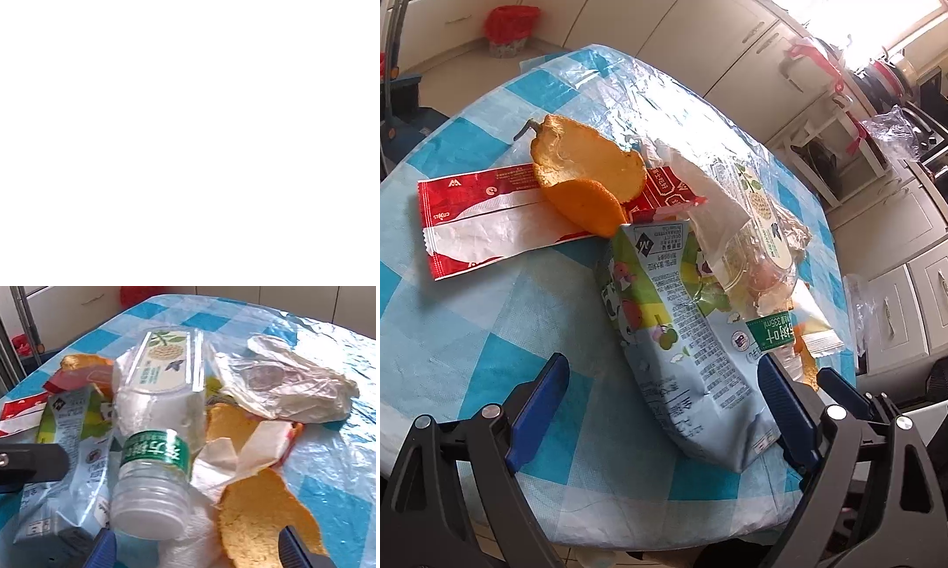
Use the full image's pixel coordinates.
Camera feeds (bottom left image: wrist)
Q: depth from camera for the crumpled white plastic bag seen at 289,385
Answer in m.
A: It's about 0.200 metres away.
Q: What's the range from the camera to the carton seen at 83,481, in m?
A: The depth is 0.132 metres.
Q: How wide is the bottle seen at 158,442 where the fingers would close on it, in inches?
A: 2.0 inches, roughly.
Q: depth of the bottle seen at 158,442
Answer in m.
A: 0.136 metres or so.
